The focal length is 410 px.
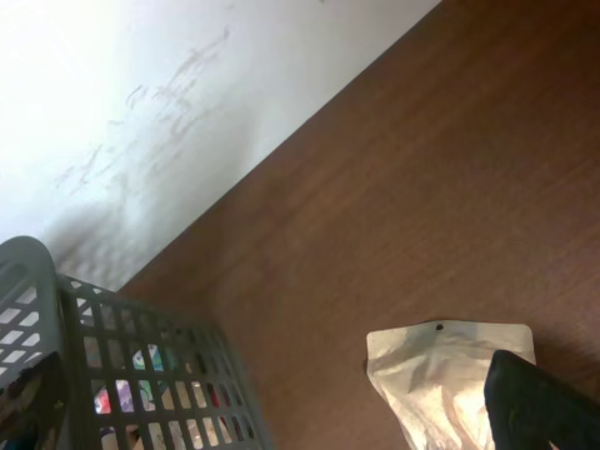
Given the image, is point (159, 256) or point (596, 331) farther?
point (159, 256)

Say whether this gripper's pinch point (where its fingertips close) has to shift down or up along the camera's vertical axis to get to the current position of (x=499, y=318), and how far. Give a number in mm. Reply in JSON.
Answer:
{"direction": "down", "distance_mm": 53}

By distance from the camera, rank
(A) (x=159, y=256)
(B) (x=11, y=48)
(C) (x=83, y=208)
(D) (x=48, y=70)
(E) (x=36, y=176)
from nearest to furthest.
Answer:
(B) (x=11, y=48) → (D) (x=48, y=70) → (E) (x=36, y=176) → (C) (x=83, y=208) → (A) (x=159, y=256)

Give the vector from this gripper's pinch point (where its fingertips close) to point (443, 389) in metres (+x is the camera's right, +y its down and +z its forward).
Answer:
(0.124, 0.102, 0.248)

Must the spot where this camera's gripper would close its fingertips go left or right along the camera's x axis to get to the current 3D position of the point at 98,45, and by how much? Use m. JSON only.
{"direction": "left", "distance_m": 0.182}

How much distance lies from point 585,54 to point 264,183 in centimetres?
38.8

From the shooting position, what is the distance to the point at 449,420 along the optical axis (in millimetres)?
339

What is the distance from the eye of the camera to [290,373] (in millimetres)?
470

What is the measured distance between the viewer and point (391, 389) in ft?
1.28

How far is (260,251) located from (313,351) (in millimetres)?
149

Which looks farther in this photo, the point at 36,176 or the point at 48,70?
the point at 36,176

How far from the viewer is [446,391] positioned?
0.34 metres

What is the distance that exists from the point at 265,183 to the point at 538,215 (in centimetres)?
32.9

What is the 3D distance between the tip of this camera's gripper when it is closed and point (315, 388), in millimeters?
386

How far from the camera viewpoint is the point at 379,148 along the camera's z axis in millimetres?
500

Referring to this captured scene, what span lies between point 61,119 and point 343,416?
1.390 ft

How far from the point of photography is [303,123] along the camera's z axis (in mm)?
567

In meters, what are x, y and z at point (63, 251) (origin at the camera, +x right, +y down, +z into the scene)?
(-0.323, 0.037, 0.534)

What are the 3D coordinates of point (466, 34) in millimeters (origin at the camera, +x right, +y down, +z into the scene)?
(198, -227, 489)

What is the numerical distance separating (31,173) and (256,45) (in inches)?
11.20

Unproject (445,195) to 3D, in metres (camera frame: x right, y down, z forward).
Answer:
(0.157, -0.032, 0.445)

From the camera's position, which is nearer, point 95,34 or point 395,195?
point 95,34

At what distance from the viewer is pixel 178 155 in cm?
50.6

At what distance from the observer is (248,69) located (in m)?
0.46

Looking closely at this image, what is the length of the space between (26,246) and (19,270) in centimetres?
2.5

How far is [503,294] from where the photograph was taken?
15.44 inches

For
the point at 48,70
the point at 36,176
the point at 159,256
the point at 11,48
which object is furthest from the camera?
the point at 159,256
